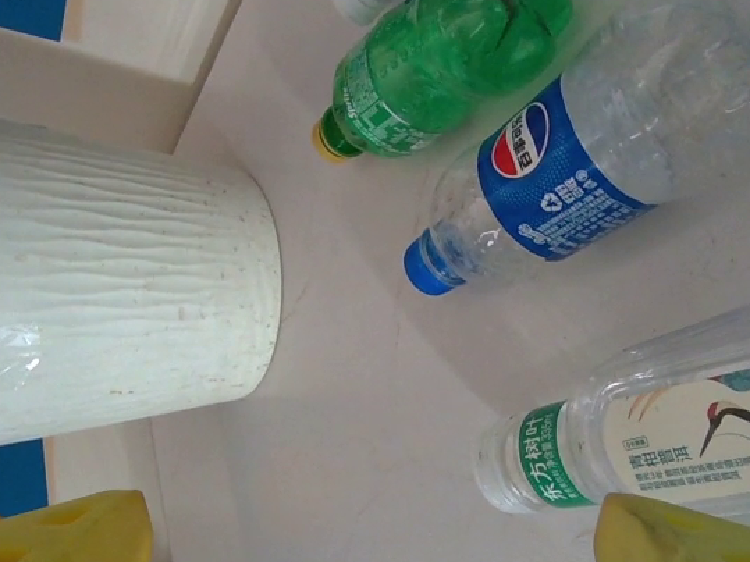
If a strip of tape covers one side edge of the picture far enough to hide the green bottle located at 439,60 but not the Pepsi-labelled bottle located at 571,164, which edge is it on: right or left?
Left.
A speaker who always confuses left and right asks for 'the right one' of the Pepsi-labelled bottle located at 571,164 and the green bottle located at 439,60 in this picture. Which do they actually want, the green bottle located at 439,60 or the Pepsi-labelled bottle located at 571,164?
The green bottle.
